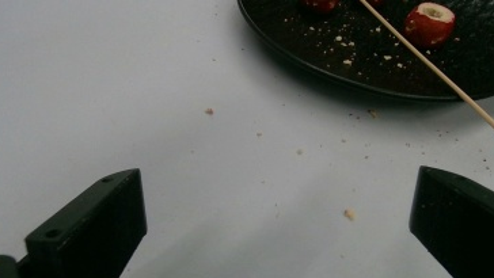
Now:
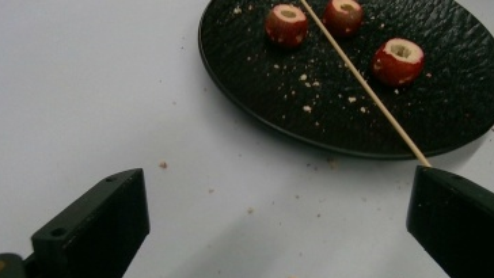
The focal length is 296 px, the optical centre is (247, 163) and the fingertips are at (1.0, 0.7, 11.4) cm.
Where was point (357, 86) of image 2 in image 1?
[391, 46]
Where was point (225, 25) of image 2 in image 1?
out of view
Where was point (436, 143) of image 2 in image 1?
[476, 89]
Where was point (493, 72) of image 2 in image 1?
out of view
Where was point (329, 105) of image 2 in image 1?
[366, 61]
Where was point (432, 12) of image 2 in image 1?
out of view
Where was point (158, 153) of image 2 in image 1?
[202, 102]
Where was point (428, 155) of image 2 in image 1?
[472, 97]
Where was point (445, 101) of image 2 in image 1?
[477, 59]
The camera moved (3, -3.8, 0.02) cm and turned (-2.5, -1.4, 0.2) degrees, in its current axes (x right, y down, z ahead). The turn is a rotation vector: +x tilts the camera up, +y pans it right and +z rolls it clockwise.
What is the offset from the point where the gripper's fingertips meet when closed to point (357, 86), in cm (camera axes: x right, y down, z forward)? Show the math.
In image 1: (391, 46)
Lens distortion: small
Corrected for the turn = (391, 46) rotated by (2.5, 1.4, -0.2) degrees = (402, 29)
Shift in y = 29 - 86 = -57 px
Pixels from centre = 29 - 163 = -134 px
Depth = (focal length · move down - pixels from centre · move ahead) / shift = (296 · (-3.8) - (-134) · 0.02) / (-57) = (-1124.8 - (-2.68)) / (-57) = -1122.12 / (-57) = 19.7 cm
Right of the camera = (x - centre x) · depth / focal length = (357 - 247) · 19.7 / 296 = 7.3 cm
Down from the camera = (y - centre y) · depth / focal length = (86 - 163) · 19.7 / 296 = -5.1 cm
From the fingertips = (right, down, depth) - fingertips = (7.3, -5.1, 19.7) - (1.0, 0.7, 11.4) = (6.3, -5.8, 8.3) cm
Would the fingertips close on that exact spot? no
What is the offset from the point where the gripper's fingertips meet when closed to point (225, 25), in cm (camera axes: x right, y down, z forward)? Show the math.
In image 1: out of view, so can't triangulate
Depth ≈ 21.1 cm
Right of the camera = (x - centre x) · depth / focal length = (225 - 247) · 21.1 / 296 = -1.6 cm
Down from the camera = (y - centre y) · depth / focal length = (25 - 163) · 21.1 / 296 = -9.8 cm
From the fingertips = (right, down, depth) - fingertips = (-1.6, -9.8, 21.1) - (1.0, 0.7, 11.4) = (-2.6, -10.5, 9.7) cm
Would the fingertips close on that exact spot? no
